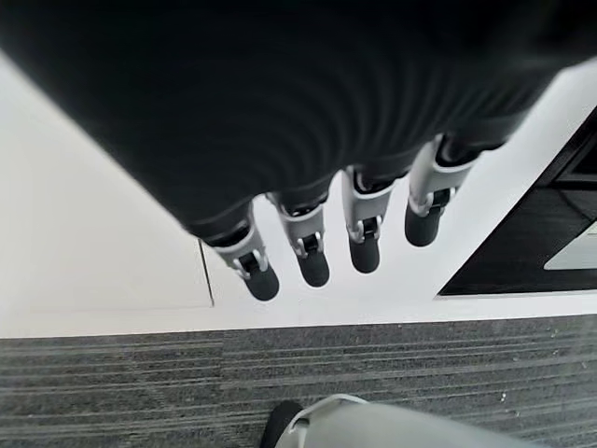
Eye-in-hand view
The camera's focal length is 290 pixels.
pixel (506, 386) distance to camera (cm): 70.4
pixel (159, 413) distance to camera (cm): 52.7
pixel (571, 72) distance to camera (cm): 29.8
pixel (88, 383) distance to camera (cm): 52.2
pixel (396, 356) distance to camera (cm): 66.3
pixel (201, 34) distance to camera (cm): 3.8
